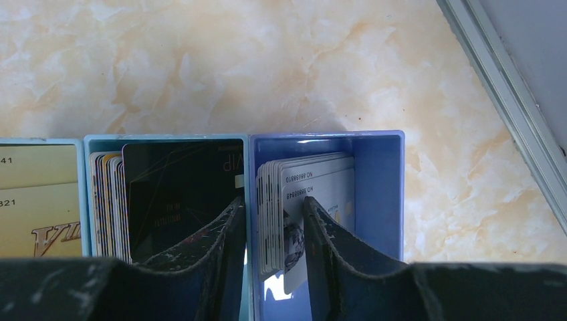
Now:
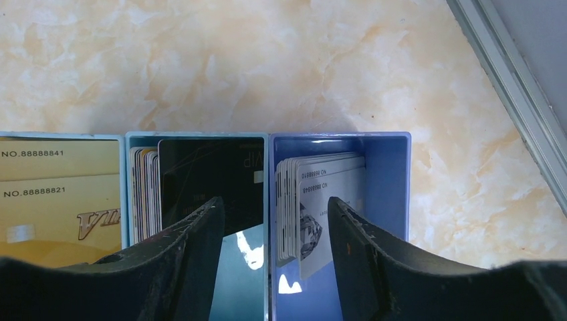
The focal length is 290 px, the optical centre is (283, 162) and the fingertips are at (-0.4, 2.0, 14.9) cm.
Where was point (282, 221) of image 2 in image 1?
[264, 230]
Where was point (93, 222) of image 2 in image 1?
[52, 237]
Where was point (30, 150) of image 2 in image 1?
out of view
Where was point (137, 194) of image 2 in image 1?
[100, 206]
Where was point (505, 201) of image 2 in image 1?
[496, 204]
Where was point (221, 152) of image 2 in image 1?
[197, 158]
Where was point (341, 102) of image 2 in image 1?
[326, 104]
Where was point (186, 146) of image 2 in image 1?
[157, 150]
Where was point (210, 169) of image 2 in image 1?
[184, 176]
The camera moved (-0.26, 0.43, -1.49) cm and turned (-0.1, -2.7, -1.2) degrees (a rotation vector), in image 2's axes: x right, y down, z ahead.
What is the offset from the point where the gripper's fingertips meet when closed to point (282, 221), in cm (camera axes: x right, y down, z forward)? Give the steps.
Match in image 1: (264, 230)
Lens distortion: small
Corrected for the turn = (264, 230) rotated by (0.1, 2.7, 1.2) degrees = (276, 229)
Parallax in y = 229 − 221 = 8 px, too small to triangulate
Depth ≈ 15.2 cm
Right of the camera = (x − centre x) × depth / focal length = (282 − 283) × 15.2 / 290 = -0.1 cm
Down from the camera = (y − centre y) × depth / focal length = (221 − 162) × 15.2 / 290 = 3.1 cm
From the fingertips = (right, down, depth) − fingertips = (-0.1, 3.1, 15.2) − (-0.4, 2.0, 14.9) = (0.3, 1.1, 0.3) cm
Would the fingertips close on that exact spot? yes
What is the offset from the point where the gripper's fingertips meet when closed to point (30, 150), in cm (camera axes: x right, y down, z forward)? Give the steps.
Match in image 1: out of view, so can't triangulate
Depth ≈ 15.3 cm
Right of the camera ≈ -13.6 cm
Down from the camera ≈ -0.6 cm
From the fingertips = (right, down, depth) − fingertips = (-13.6, -0.6, 15.3) − (-0.4, 2.0, 14.9) = (-13.2, -2.6, 0.4) cm
Would the fingertips close on that exact spot? no
